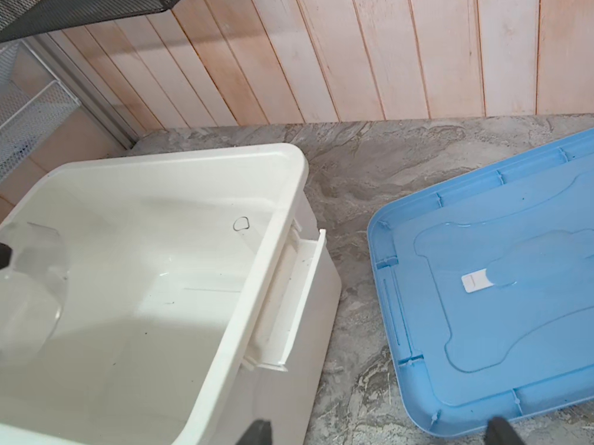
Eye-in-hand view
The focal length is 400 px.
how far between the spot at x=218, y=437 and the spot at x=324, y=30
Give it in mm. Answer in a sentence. The Euclidean distance from the spot at x=218, y=437 to the spot at x=324, y=30 measures 452 millimetres.
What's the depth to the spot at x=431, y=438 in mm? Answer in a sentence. The distance between the lens and the spot at x=431, y=438 is 318 millimetres.
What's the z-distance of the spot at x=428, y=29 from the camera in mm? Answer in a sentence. Relative to the camera, the spot at x=428, y=29 sits at a depth of 449 millimetres.
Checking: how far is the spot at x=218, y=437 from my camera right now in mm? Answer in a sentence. The z-distance from the camera to the spot at x=218, y=437 is 255 millimetres.
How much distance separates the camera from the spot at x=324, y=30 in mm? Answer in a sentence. The distance from the camera to the spot at x=324, y=30 is 518 millimetres.
